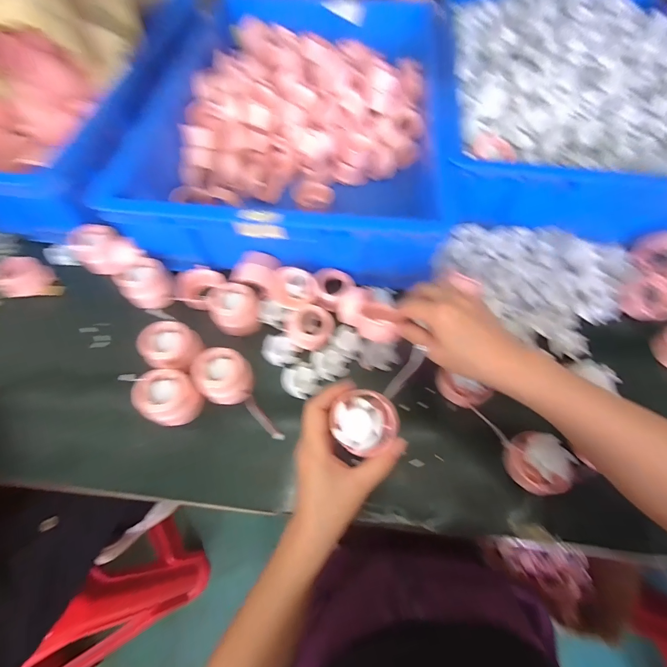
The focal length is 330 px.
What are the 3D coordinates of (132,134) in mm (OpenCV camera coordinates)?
(-283, -280, 469)

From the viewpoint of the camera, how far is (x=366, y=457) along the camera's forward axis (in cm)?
28.5

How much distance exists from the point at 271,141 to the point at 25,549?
2.241 ft

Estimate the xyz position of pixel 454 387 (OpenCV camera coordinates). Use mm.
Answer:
(138, 62, 382)

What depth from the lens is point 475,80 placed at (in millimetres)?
484

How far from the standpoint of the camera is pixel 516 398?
0.294 metres

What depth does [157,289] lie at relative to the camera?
44.6 cm

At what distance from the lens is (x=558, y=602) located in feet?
2.416

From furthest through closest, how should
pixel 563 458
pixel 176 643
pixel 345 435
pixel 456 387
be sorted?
pixel 176 643
pixel 456 387
pixel 563 458
pixel 345 435

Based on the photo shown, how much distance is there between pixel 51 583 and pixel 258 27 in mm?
969

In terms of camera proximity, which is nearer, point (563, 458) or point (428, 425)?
point (563, 458)

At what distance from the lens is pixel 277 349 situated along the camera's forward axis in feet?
1.370

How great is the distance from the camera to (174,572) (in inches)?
30.87

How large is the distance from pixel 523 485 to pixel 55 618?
0.652m

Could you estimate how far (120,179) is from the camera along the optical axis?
0.471 m

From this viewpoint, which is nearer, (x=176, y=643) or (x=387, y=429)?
(x=387, y=429)

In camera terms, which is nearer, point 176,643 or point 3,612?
point 3,612

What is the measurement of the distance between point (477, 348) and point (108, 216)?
433 mm

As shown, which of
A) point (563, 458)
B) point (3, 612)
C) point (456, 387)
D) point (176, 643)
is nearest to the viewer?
point (563, 458)

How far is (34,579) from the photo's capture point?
17.61 inches

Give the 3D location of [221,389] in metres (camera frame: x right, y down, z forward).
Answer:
(-0.126, 0.063, 0.378)

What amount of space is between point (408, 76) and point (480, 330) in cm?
52.4

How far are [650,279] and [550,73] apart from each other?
0.303m
